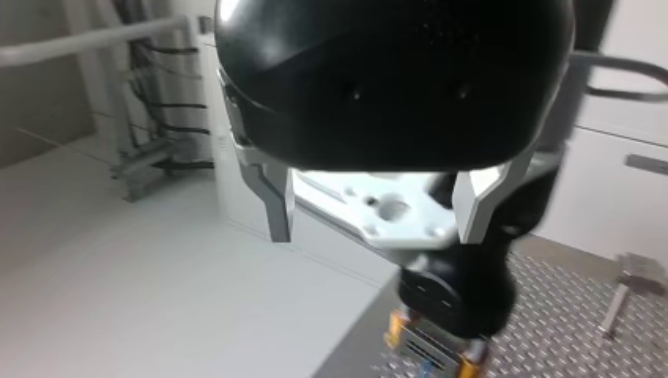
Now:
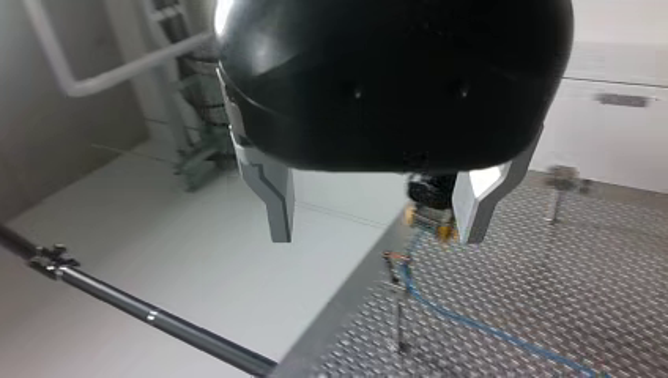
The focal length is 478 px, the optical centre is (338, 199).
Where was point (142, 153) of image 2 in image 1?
[80, 148]
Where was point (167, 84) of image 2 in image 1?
[114, 72]
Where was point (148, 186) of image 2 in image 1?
[78, 187]
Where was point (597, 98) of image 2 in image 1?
[630, 158]
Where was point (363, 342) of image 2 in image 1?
out of view
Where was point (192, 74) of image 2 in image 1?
[147, 65]
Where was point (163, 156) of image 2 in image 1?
[103, 155]
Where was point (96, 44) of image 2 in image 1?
[43, 17]
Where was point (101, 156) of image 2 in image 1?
[30, 145]
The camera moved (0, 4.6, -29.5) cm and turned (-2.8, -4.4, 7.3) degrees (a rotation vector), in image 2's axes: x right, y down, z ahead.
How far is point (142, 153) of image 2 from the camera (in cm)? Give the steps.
Match in image 1: (80, 148)
Lens distortion: small
With the camera's turn undone = (80, 148) rotated by (2.8, 4.4, -7.3) degrees = (119, 157)
Shift in x = 119 - 142 = -23 px
Pixels from centre = 119 - 338 = -219 px
Depth = (focal length * move right - pixels from centre * move ahead) / shift = (478 * 0 - (-219) * (-29.5)) / (-23) = (0 - 6460.5) / (-23) = -6460.5 / (-23) = 280.9 cm
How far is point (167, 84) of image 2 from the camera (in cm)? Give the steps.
Match in image 1: (114, 72)
Lens distortion: small
With the camera's turn undone = (114, 72) rotated by (2.8, 4.4, -7.3) degrees = (139, 78)
Shift in x = 139 - 167 = -28 px
Pixels from centre = 139 - 338 = -199 px
Depth = (focal length * move right - pixels from centre * move ahead) / shift = (478 * 0 - (-199) * (-29.5)) / (-28) = (0 - 5870.5) / (-28) = -5870.5 / (-28) = 209.7 cm
